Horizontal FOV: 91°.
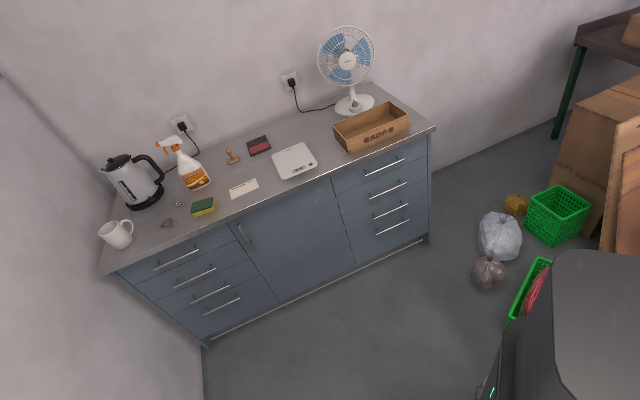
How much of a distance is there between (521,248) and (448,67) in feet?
3.845

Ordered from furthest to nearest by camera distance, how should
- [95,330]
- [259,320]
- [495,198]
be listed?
[495,198] > [259,320] > [95,330]

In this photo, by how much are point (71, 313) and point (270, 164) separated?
914 mm

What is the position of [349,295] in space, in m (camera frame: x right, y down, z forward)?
(0.178, 0.575, 1.886)

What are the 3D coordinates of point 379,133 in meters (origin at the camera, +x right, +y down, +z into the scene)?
(0.254, -0.283, 1.335)

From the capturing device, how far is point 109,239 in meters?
1.225

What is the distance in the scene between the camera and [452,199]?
221.7 cm

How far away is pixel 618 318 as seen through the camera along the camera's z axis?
0.418 m

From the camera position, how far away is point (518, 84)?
221.8 centimetres

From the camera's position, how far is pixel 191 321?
5.362 feet

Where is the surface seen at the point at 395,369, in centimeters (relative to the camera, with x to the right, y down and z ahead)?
(37.2, 83.6, 154.4)

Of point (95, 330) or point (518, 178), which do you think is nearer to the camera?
point (95, 330)

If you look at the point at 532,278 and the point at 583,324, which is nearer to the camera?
the point at 583,324

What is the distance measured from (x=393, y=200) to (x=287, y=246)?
58.8 centimetres

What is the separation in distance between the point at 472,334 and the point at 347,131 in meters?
1.186

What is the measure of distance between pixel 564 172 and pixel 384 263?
1124 millimetres

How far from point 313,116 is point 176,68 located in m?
0.685

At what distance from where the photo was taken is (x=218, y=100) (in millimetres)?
1587

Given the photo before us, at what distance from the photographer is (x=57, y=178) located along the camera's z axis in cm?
130.1

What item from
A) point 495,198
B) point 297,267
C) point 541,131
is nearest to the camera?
point 297,267

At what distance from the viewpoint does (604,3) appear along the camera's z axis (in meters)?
2.052

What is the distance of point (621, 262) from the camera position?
1.532 ft

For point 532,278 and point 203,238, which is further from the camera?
point 532,278
